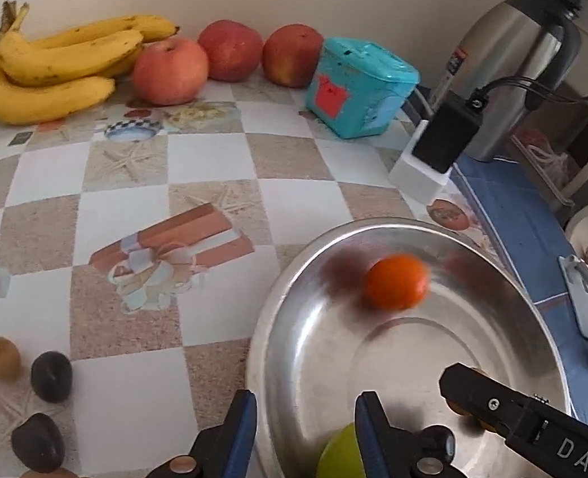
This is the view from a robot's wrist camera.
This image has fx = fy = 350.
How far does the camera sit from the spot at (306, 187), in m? roughly 0.278 metres
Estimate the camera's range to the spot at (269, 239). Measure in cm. roughly 23.6 centimetres
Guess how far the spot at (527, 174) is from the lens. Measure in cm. roughly 46.8 centimetres
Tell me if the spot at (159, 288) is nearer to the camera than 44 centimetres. yes
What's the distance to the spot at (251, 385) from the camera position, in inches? roughly 5.6 inches
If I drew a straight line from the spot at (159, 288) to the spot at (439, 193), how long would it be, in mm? roughly 279 millimetres
